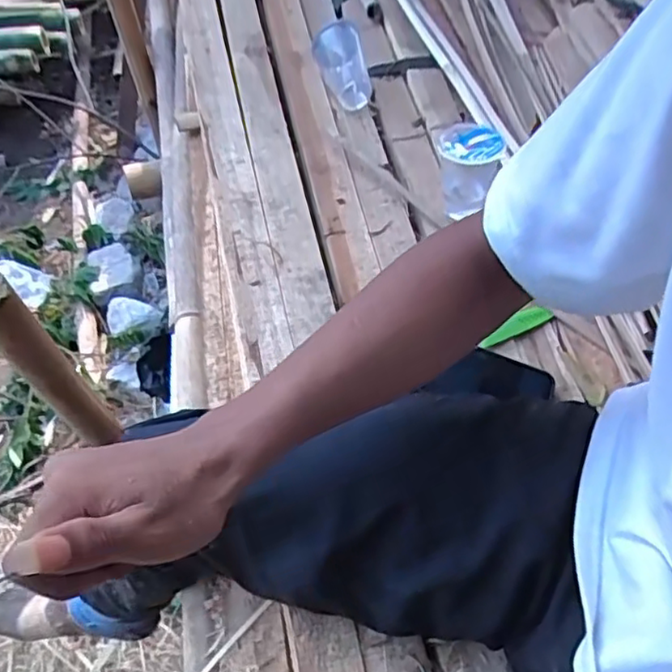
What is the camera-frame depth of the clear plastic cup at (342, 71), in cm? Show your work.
Opposite edges: (330, 23), (354, 112)
Actual size across the line of sight: about 11.9 cm
Size in pixels = sqrt((354 - 330)^2 + (112 - 23)^2) = 92 px
Focal length: about 640 px
Depth = focal length * actual size / size in pixels = 640 * 11.9 / 92 = 82.8 cm
